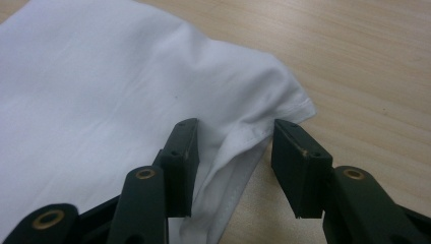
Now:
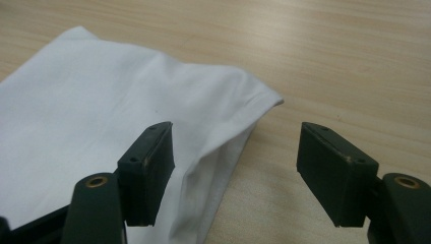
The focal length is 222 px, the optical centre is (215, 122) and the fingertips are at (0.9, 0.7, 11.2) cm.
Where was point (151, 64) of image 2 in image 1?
[175, 36]
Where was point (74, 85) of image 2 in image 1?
[80, 50]
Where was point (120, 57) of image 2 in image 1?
[138, 21]
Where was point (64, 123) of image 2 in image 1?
[67, 94]
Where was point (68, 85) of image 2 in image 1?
[72, 49]
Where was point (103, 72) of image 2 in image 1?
[115, 38]
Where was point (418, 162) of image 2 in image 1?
out of view
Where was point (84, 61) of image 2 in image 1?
[93, 21]
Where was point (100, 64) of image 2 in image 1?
[112, 27]
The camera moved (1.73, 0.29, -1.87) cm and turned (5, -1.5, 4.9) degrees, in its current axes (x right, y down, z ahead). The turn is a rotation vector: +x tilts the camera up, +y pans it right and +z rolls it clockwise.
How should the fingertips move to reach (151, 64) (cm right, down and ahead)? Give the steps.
In image 1: (175, 36)
Lens distortion: small
With the camera's turn undone = (175, 36) rotated by (-5, 1.5, -4.9) degrees = (176, 61)
Shift in x = 176 - 151 = 25 px
Pixels from centre = 176 - 215 = -39 px
Depth = (focal length * move right - pixels from centre * move ahead) / shift = (222 * 1.73 - (-39) * (-1.87)) / 25 = (384.06 - 72.93) / 25 = 311.13 / 25 = 12.4 cm
Right of the camera = (x - centre x) * depth / focal length = (151 - 215) * 12.4 / 222 = -3.6 cm
Down from the camera = (y - centre y) * depth / focal length = (64 - 122) * 12.4 / 222 = -3.2 cm
Offset = (right, down, depth) - fingertips = (-3.6, -3.2, 12.4) - (0.9, 0.7, 11.2) = (-4.5, -3.9, 1.2) cm
Is that point where the fingertips would close? no
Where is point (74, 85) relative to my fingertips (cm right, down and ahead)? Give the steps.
In image 1: (80, 50)
Lens distortion: small
With the camera's turn undone = (80, 50) rotated by (-5, 1.5, -4.9) degrees = (86, 83)
Shift in x = 86 - 74 = 12 px
Pixels from centre = 86 - 215 = -129 px
Depth = (focal length * move right - pixels from centre * move ahead) / shift = (222 * 1.73 - (-129) * (-1.87)) / 12 = (384.06 - 241.23) / 12 = 142.83 / 12 = 11.9 cm
Right of the camera = (x - centre x) * depth / focal length = (74 - 215) * 11.9 / 222 = -7.6 cm
Down from the camera = (y - centre y) * depth / focal length = (85 - 122) * 11.9 / 222 = -2.0 cm
Offset = (right, down, depth) - fingertips = (-7.6, -2.0, 11.9) - (0.9, 0.7, 11.2) = (-8.5, -2.7, 0.7) cm
Is that point where the fingertips would close? no
